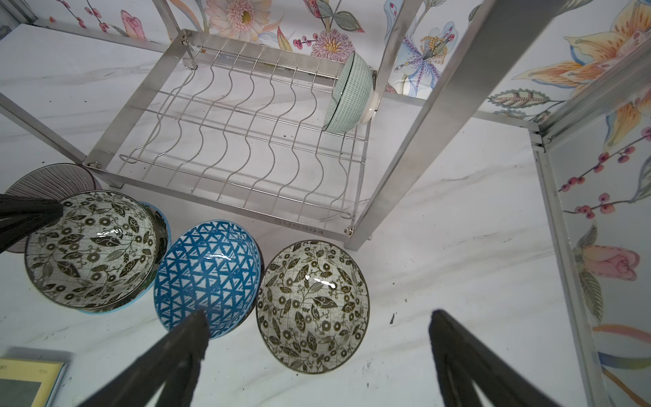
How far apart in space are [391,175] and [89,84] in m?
0.604

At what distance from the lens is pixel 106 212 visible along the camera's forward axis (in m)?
0.268

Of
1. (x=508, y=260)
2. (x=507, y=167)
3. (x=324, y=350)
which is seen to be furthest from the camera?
(x=507, y=167)

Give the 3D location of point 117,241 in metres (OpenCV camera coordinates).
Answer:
(-0.242, 0.056, 0.276)

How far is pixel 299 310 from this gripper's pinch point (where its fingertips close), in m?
0.197

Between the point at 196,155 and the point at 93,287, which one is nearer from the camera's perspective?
the point at 93,287

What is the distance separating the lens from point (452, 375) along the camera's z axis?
81 millimetres

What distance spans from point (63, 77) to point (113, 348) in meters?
0.498

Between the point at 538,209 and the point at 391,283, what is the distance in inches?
11.10

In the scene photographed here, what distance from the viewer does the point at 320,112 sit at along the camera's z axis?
0.432m

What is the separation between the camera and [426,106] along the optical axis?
11.5 cm

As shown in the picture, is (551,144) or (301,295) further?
(551,144)

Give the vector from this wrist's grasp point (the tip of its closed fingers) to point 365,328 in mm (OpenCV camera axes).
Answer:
(49, 75, 128)

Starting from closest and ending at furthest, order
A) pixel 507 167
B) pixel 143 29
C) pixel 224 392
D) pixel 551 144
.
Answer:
pixel 224 392 < pixel 507 167 < pixel 551 144 < pixel 143 29

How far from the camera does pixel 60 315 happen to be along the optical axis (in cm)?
28.8

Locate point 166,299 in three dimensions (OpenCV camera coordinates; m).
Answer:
(-0.164, 0.109, 0.248)

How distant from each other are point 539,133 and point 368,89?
42.6cm

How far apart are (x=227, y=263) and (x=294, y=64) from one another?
1.101 feet

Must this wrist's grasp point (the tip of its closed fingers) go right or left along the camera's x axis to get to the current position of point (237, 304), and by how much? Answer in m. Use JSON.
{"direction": "left", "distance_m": 0.092}

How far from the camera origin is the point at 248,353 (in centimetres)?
27.9

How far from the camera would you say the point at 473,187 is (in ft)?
1.262

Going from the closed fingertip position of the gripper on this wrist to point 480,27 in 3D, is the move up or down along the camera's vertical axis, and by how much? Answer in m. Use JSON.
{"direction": "up", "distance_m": 0.104}

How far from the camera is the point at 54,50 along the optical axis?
0.478m

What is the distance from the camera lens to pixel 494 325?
0.990ft

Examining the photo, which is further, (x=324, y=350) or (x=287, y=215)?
(x=287, y=215)

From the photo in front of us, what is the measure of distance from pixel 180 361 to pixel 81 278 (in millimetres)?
279

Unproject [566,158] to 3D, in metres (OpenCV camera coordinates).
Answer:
(0.485, -0.062, 0.441)
